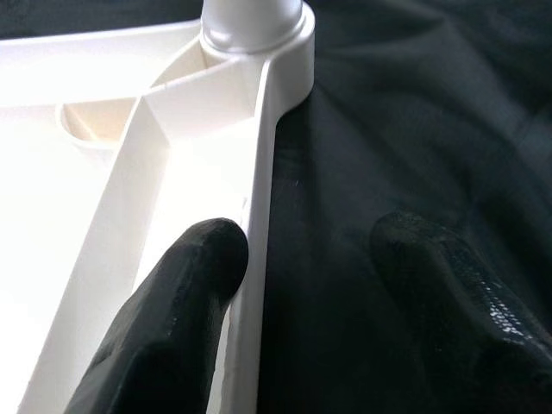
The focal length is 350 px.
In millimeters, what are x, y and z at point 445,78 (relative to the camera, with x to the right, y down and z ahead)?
(91, -71, 192)

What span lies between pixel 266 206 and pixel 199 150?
2.16 inches

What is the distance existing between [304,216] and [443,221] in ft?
0.18

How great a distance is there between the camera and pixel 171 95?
0.547ft

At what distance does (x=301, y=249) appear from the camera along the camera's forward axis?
0.456 ft

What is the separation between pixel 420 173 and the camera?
15.4 centimetres

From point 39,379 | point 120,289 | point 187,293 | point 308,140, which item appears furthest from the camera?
point 308,140

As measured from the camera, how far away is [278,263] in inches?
5.37

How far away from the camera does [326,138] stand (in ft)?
0.58

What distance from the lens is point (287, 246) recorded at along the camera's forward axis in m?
0.14

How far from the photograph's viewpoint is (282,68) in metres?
0.17

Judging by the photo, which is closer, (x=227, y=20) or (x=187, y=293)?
(x=187, y=293)

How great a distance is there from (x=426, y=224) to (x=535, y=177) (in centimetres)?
9.7

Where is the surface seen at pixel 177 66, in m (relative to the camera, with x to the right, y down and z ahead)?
(-0.052, -0.070, 0.176)

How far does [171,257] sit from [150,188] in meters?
0.10

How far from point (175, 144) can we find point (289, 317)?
0.362 ft

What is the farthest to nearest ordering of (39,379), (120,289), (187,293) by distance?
(120,289), (39,379), (187,293)

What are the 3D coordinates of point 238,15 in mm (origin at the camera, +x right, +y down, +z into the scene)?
(-18, -83, 152)

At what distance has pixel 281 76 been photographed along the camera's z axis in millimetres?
169

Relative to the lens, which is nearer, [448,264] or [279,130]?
[448,264]

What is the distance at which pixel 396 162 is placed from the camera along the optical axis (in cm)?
16.1

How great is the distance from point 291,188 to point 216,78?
2.44 inches
